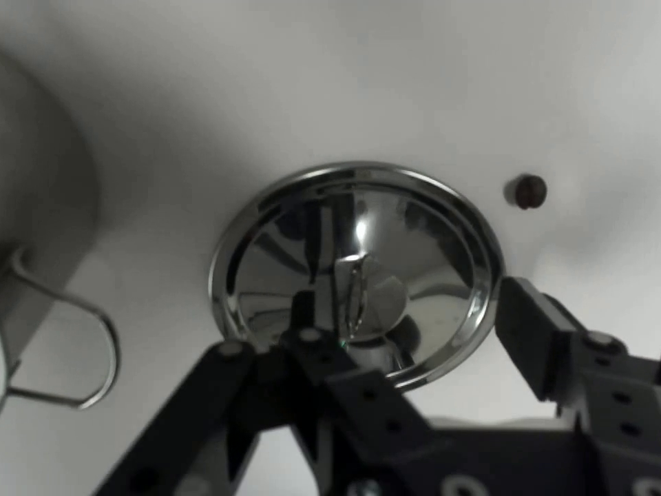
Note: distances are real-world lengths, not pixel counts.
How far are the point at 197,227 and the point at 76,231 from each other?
3.6 centimetres

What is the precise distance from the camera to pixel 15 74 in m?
0.132

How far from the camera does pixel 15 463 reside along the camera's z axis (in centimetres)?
23.0

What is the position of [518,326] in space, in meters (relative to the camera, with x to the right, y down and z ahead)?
(0.058, 0.024, 0.158)

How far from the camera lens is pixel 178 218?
163mm

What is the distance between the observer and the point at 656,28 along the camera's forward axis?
0.459ft

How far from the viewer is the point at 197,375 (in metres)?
0.106

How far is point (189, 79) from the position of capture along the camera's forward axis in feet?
0.461

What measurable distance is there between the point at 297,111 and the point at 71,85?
6.3cm

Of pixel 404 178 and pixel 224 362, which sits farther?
pixel 404 178

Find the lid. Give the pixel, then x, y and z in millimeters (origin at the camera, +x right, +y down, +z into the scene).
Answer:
[383,264], at (17, 6, 167)

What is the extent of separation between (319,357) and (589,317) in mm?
127

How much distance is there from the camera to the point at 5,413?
212 millimetres

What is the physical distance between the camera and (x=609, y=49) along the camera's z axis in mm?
142

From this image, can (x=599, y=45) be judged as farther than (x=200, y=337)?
No

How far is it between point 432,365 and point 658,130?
10.7 centimetres

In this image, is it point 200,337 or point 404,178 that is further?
point 200,337

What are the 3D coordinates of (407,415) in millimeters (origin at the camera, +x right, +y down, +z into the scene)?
(14, 30, 90)
